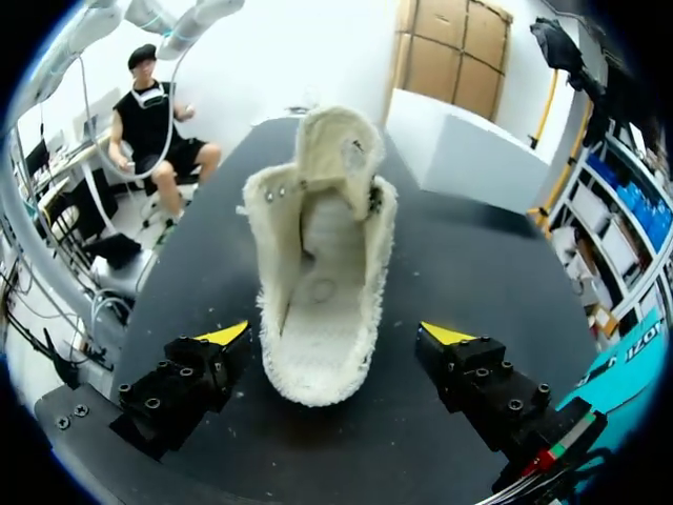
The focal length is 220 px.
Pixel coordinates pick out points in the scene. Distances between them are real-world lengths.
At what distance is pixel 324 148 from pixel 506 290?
26.6 cm

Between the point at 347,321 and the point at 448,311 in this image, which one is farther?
the point at 448,311

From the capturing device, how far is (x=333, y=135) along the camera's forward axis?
0.153 metres

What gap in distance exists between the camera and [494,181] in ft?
1.072

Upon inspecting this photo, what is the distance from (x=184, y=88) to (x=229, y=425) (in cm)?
192.0

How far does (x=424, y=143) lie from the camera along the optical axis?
0.342 metres

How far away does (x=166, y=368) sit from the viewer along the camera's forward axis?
0.182 feet

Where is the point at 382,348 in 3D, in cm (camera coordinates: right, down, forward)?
(3.7, 8.0, 16.6)

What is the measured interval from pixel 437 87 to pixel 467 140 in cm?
115.9

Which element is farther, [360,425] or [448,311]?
[448,311]

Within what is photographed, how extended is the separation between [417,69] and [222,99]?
1302 millimetres

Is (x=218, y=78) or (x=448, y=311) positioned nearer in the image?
(x=448, y=311)

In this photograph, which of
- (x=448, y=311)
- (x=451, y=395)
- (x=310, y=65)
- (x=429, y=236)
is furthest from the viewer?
(x=310, y=65)

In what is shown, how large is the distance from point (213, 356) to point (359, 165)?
0.495 ft

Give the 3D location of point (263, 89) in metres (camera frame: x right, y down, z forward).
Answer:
(-0.483, -1.054, 1.137)

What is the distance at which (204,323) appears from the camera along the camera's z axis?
6.25 inches

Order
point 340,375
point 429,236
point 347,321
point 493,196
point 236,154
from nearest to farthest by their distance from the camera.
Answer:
point 340,375, point 347,321, point 429,236, point 493,196, point 236,154

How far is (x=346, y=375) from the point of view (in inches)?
4.30

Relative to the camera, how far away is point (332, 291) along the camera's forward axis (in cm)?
18.7

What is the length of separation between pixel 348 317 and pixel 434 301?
0.305 feet

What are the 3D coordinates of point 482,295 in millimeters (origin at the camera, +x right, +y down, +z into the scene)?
(166, 52, 212)

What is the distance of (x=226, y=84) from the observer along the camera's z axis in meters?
1.075

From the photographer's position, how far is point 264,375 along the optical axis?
14.0 cm
